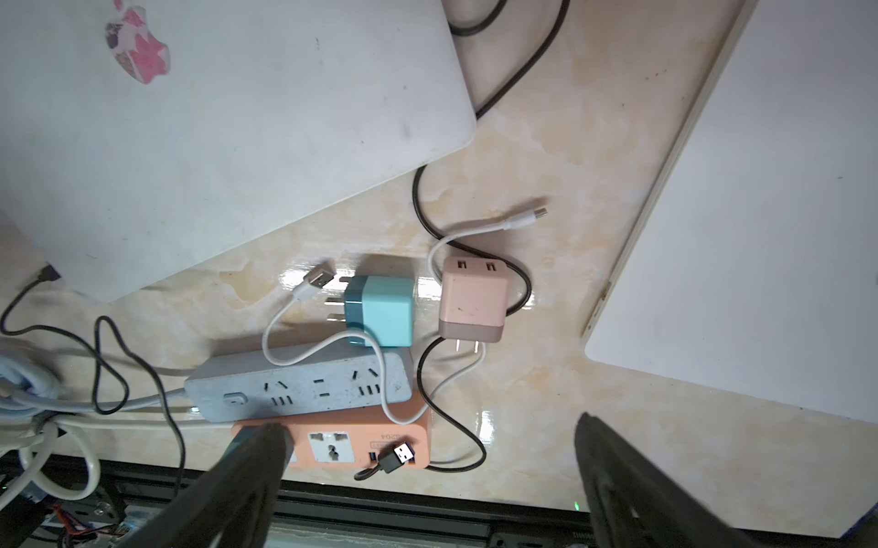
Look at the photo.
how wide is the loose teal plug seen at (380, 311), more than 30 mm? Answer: yes
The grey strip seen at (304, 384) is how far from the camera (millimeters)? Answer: approx. 230 mm
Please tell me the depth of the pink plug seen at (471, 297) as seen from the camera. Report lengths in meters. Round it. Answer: approx. 0.19 m
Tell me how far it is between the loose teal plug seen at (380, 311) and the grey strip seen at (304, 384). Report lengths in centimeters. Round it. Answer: approx. 9 cm
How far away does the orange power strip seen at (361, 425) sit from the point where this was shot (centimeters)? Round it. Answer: approx. 24 cm
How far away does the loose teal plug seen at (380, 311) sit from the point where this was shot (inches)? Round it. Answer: approx. 8 in
